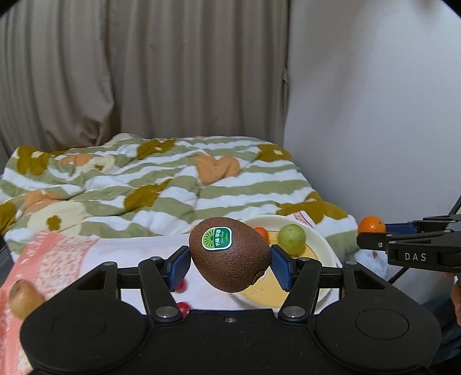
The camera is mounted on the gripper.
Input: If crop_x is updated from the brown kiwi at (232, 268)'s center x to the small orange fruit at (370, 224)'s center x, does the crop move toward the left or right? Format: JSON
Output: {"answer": "right"}
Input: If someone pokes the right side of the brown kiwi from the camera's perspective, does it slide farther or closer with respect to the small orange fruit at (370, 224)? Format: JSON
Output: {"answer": "farther"}
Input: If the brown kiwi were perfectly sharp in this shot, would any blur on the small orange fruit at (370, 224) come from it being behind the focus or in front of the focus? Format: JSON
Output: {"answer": "behind the focus"}
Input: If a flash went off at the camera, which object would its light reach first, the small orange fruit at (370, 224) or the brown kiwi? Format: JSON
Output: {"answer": "the brown kiwi"}
